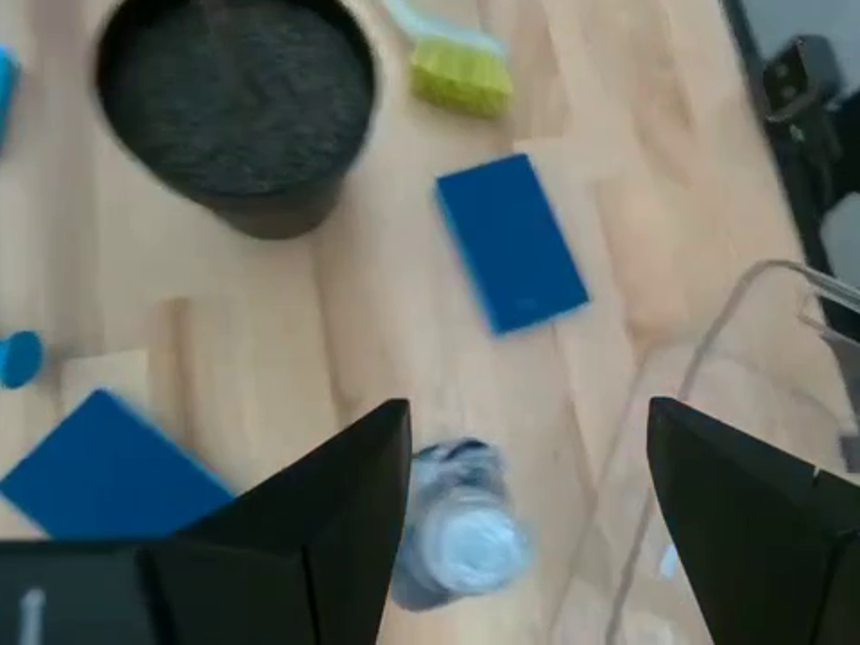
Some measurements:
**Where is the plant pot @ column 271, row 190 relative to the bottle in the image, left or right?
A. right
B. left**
B

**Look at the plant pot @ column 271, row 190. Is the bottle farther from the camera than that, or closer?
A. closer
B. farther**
A

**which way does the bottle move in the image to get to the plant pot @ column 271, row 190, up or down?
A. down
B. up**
B

